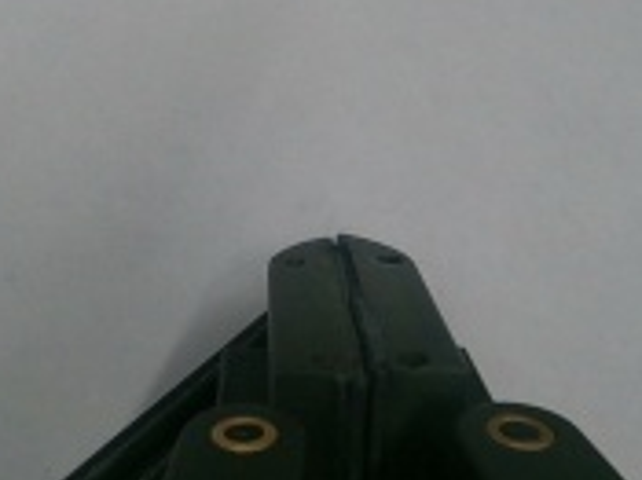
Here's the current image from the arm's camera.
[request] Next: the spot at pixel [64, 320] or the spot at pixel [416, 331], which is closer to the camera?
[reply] The spot at pixel [416, 331]
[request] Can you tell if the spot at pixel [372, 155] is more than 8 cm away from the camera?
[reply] Yes
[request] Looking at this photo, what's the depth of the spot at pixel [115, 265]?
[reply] Around 11.6 cm
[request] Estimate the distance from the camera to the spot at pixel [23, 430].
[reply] Around 10.5 cm
